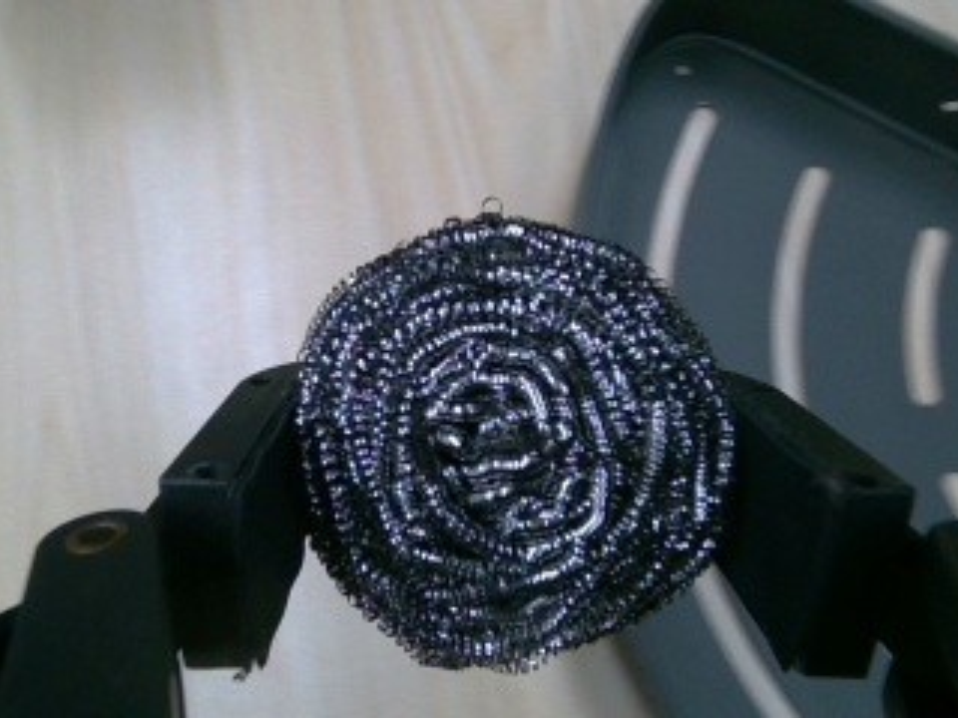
Hey, how wide's the round steel wool scourer at pixel 513,423? Use cm.
about 4.7 centimeters
